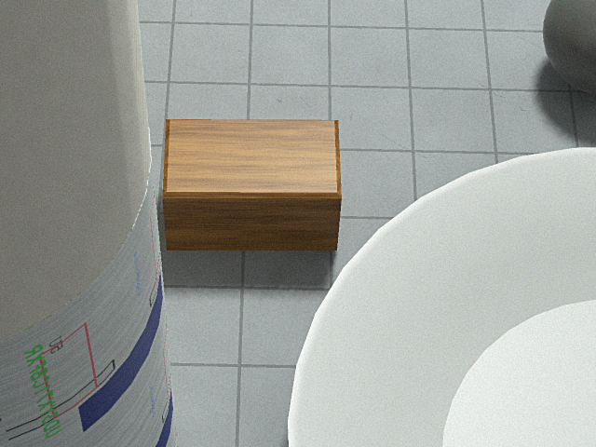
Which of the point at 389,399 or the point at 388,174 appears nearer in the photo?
the point at 389,399

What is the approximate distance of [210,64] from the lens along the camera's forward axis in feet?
1.61

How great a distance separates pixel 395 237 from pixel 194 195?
0.198ft

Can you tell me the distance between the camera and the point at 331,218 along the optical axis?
433 mm

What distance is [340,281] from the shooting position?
41.5 centimetres

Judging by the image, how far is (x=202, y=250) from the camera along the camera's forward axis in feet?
1.46

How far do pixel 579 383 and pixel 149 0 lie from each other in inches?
8.00

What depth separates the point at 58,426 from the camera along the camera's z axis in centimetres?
28.2

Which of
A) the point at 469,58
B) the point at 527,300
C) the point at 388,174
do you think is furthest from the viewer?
the point at 469,58

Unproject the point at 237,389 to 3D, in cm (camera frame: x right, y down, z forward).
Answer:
(-1.8, 4.8, 42.0)

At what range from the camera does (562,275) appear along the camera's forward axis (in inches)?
17.22

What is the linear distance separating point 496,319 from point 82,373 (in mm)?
184

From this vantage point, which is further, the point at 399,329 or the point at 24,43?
the point at 399,329

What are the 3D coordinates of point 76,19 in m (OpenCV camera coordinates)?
(-0.032, -0.029, 0.208)

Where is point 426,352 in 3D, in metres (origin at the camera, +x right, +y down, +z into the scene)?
(0.037, 0.037, 0.419)

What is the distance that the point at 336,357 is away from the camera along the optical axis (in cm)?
40.5

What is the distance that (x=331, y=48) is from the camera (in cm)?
49.7

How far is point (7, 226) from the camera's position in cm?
22.6

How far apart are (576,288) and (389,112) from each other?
9.0 cm

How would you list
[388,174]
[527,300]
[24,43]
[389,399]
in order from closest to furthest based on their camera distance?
[24,43] < [389,399] < [527,300] < [388,174]

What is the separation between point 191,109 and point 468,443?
0.489 feet

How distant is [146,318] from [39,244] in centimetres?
6.0
